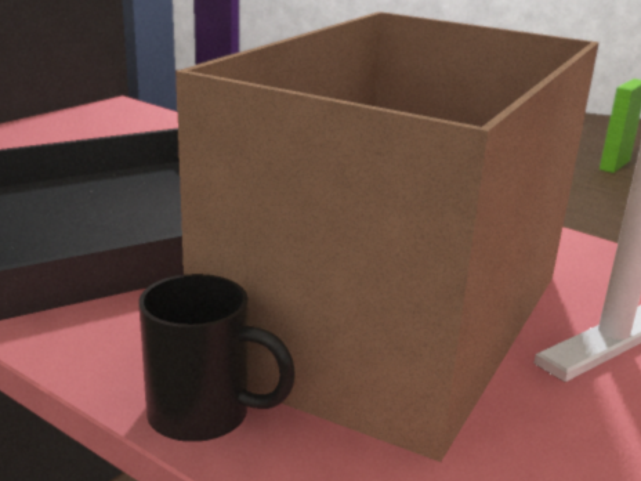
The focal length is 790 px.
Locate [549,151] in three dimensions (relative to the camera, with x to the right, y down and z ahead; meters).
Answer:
(0.166, -0.065, 0.571)

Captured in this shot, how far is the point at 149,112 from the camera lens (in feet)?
3.826

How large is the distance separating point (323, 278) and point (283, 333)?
5.7 cm

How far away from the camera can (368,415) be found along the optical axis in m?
0.517

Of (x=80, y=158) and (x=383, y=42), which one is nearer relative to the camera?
(x=383, y=42)

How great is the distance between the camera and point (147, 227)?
0.799 metres

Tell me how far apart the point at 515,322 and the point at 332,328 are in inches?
7.46

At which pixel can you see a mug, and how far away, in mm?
(202,357), 485 mm

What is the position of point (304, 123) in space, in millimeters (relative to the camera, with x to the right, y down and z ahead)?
(-9, -68, 460)

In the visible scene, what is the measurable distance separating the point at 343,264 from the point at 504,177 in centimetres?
11.0

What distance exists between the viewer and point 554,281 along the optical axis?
29.02 inches

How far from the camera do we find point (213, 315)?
545mm

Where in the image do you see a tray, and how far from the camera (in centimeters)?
[65, 219], 80.8 centimeters

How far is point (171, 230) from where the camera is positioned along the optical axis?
796 millimetres

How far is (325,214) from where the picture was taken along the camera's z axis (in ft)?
1.563

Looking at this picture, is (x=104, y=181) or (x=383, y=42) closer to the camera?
(x=383, y=42)

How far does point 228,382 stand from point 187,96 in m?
0.181

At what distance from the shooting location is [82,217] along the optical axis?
0.813m
